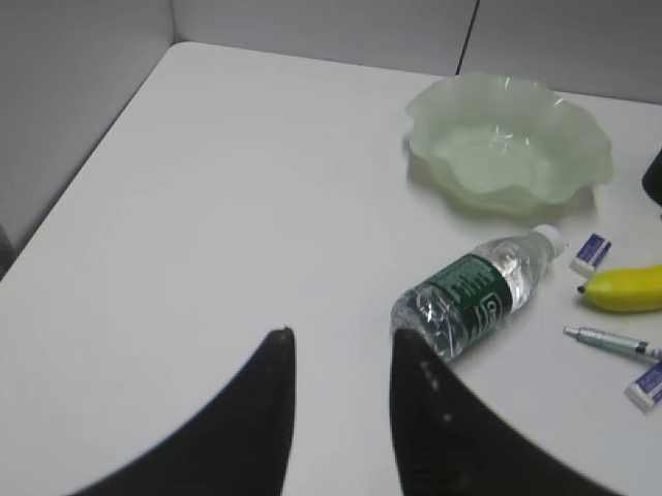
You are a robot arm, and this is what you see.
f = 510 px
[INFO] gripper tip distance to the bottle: 27.5 cm
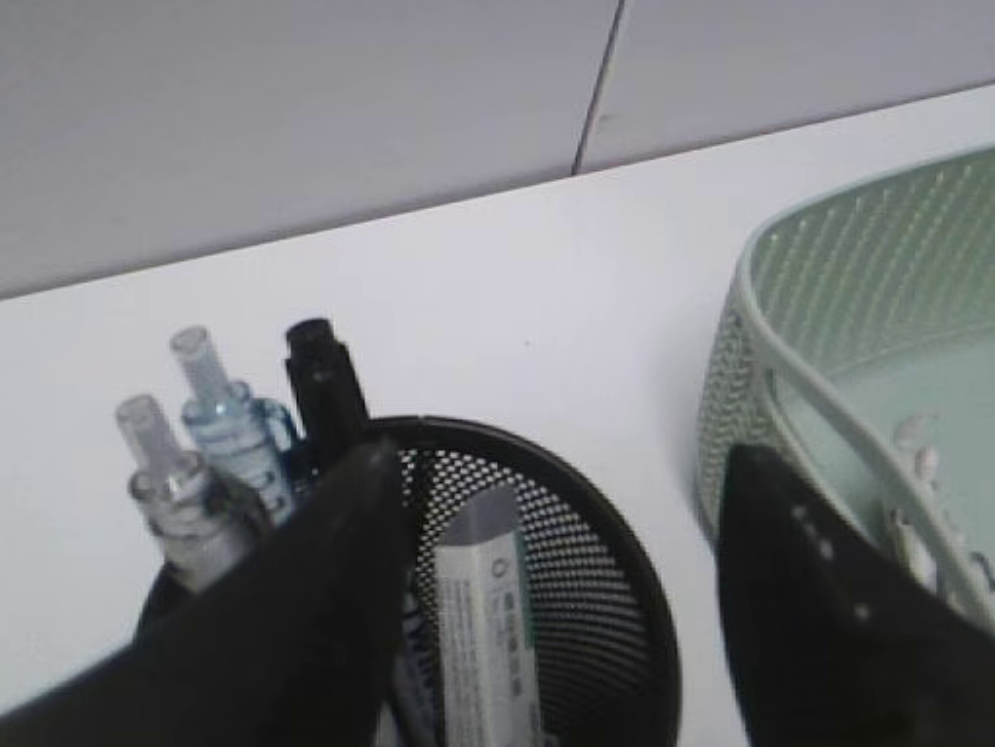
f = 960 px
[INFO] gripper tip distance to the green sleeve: 5.8 cm
